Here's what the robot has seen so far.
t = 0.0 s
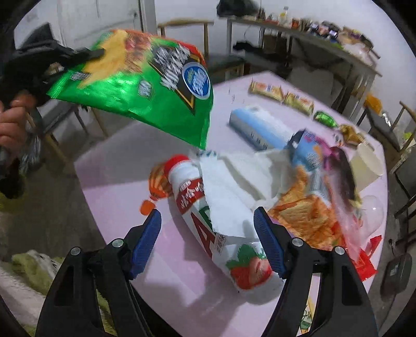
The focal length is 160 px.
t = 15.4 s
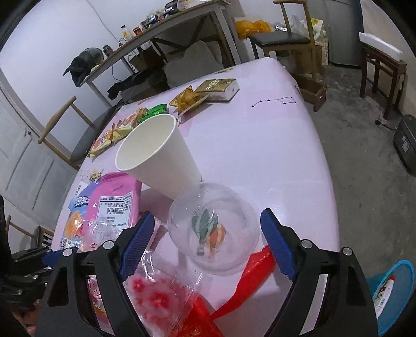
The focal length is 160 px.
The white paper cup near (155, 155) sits 12 cm from the camera.
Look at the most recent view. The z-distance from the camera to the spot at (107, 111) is 87 cm.
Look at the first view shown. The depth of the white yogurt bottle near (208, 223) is 14 cm.
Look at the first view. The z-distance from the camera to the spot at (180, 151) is 26 cm.
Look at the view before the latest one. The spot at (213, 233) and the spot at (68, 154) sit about 150 cm from each other.
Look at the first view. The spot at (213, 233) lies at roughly 13 cm from the camera.
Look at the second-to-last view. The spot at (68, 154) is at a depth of 100 cm.
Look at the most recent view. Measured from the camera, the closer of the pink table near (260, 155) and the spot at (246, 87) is the pink table near (260, 155).
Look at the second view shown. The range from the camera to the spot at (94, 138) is 71 cm.
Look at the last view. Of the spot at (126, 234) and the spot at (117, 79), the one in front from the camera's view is the spot at (126, 234).
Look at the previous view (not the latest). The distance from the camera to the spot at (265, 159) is 24 cm.
